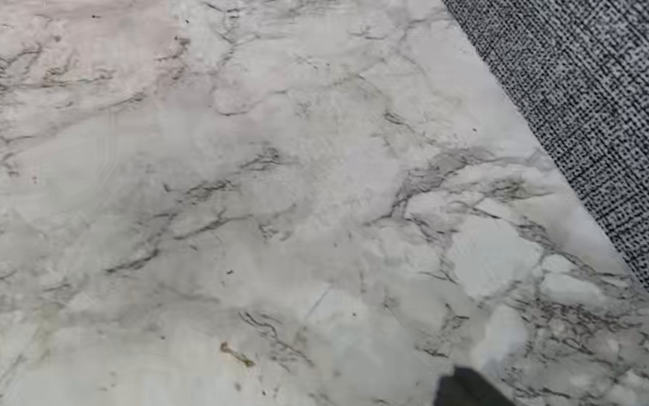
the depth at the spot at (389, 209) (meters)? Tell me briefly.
About 0.322m.
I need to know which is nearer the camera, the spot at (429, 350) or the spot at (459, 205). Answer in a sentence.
I'd say the spot at (429, 350).
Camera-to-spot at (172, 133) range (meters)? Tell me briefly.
0.305m from the camera.
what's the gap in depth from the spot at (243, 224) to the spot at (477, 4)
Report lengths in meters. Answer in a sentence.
That's about 0.167m.
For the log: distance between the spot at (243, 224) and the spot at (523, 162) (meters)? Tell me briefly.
~0.189m
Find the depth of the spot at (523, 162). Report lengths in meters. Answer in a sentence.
It's about 0.365m away.
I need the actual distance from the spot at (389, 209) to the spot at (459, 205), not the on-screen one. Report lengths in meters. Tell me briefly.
Estimated: 0.044m.
